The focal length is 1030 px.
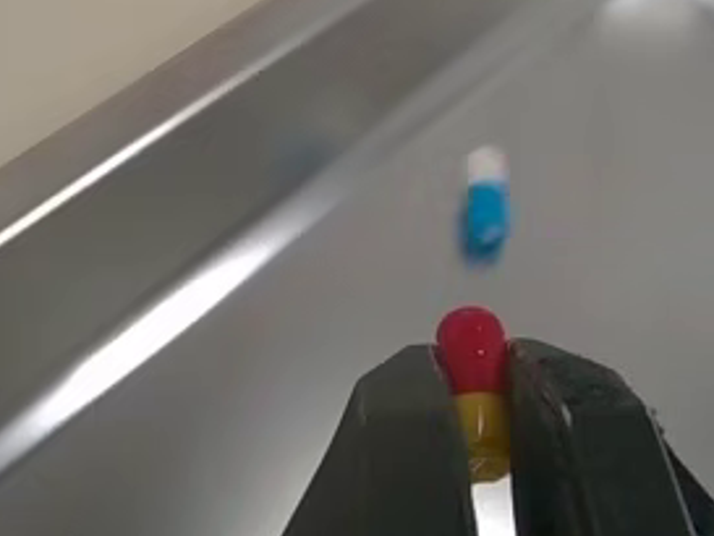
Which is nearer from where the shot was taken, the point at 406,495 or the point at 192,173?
the point at 406,495

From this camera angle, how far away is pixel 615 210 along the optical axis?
0.196 metres

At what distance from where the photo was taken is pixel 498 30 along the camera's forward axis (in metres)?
0.213

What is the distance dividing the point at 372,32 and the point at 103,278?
6.7 cm

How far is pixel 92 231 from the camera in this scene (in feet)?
0.525

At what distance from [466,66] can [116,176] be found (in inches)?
3.21

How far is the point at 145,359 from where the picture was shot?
16.8 centimetres

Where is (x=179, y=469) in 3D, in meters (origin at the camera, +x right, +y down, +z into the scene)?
(-0.027, 0.031, 0.159)

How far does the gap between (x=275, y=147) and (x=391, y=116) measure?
0.029 m

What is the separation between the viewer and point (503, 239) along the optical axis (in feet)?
0.612

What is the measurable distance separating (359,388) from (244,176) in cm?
9.6

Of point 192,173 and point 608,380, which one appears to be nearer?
point 608,380

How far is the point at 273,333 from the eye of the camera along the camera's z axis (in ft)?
0.569

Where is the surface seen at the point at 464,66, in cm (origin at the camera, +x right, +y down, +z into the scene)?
(2.2, -4.1, 20.9)

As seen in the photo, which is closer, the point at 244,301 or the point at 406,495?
the point at 406,495

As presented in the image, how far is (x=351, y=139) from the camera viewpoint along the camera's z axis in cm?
19.4

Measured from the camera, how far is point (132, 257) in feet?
0.547

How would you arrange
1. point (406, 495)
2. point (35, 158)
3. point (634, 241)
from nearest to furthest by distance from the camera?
point (406, 495) < point (35, 158) < point (634, 241)

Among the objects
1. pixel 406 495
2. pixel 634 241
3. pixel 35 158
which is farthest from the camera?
pixel 634 241

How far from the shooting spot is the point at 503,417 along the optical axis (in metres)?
0.094

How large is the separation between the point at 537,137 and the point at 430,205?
0.095 ft

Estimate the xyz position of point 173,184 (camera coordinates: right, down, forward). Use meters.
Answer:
(-0.030, -0.014, 0.169)

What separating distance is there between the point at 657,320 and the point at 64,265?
10.2 centimetres
